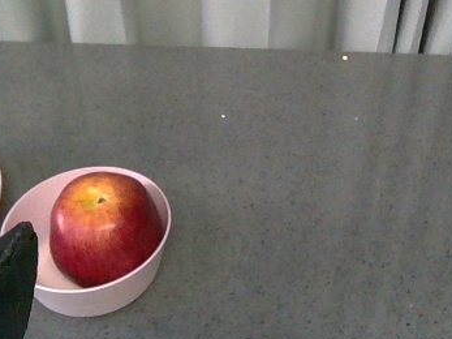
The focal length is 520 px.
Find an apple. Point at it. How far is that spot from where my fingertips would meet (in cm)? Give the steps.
Where the fingertips would meet: pixel (249, 237), depth ≈ 10.0 cm
Apple: pixel (106, 224), depth ≈ 34.0 cm
Ahead = object depth - fingertip depth = 34.0 - 10.0 = 24.0 cm
Right of the fingertips ≈ -7.5 cm
Down from the fingertips ≈ 4.6 cm
Distance = sqrt(ahead^2 + right^2 + down^2) = sqrt(24.0^2 + (-7.5)^2 + 4.6^2) = 25.6 cm
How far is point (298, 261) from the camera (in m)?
0.399
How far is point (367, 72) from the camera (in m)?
0.660
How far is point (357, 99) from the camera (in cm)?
60.3
